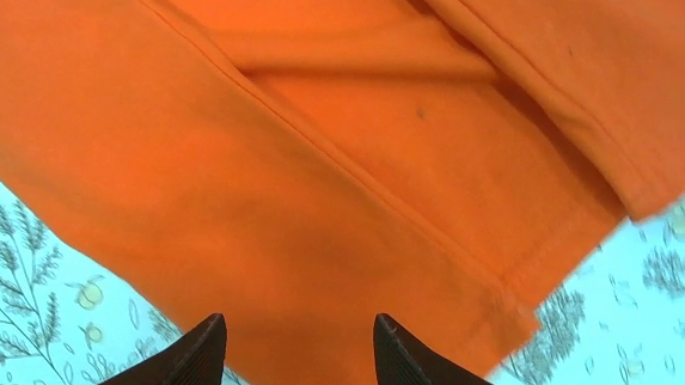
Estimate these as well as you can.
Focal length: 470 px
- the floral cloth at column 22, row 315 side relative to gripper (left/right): Left
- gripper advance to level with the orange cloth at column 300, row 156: 7.8 cm
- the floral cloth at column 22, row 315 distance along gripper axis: 4.4 cm
